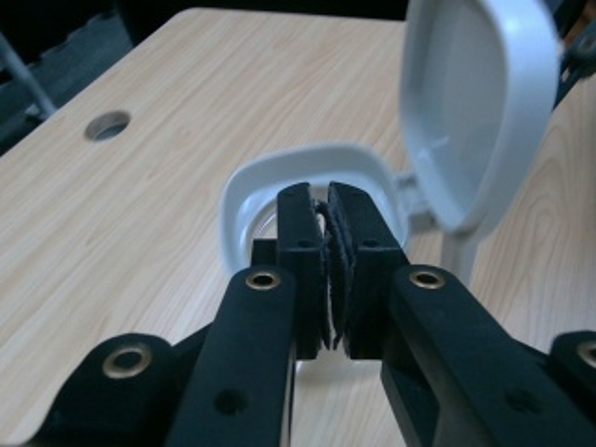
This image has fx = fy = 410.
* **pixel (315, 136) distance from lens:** 35.0 centimeters
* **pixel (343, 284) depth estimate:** 8.8 centimeters
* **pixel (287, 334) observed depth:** 6.3 centimeters
